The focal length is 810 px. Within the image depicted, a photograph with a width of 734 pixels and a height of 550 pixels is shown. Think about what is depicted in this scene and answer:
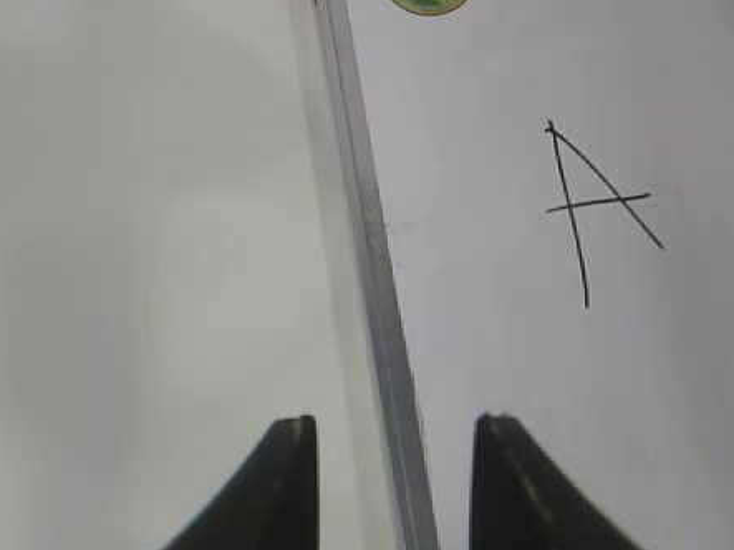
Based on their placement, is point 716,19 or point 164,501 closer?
point 164,501

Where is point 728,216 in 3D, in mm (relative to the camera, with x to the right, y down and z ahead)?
(198, -32, 447)

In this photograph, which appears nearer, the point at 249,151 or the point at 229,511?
the point at 229,511

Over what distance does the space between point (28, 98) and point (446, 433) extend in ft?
0.972

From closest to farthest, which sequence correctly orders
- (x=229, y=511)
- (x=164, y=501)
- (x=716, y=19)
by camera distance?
(x=229, y=511)
(x=164, y=501)
(x=716, y=19)

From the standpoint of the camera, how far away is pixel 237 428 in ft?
1.346

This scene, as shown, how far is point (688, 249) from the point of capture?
1.446 ft

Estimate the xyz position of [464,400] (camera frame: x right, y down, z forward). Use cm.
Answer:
(5.0, 6.4, 41.5)

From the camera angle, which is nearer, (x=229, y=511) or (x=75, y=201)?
(x=229, y=511)

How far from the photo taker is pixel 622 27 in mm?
481

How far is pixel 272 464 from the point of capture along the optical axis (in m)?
0.100

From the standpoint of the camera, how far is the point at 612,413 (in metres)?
0.414

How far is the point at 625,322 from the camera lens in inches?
16.85

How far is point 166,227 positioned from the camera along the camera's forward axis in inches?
17.38

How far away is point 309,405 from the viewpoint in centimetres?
41.4

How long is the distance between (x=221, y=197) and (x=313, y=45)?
10.8cm

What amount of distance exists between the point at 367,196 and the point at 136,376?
15.4cm

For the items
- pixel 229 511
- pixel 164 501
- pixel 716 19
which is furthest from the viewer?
pixel 716 19

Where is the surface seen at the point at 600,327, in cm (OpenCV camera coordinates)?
(12.3, 2.7, 42.7)

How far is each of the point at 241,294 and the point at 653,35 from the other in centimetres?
28.5

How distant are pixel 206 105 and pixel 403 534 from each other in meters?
0.256

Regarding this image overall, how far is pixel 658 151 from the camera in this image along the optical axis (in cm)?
45.8

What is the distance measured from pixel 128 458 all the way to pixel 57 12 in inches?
10.32
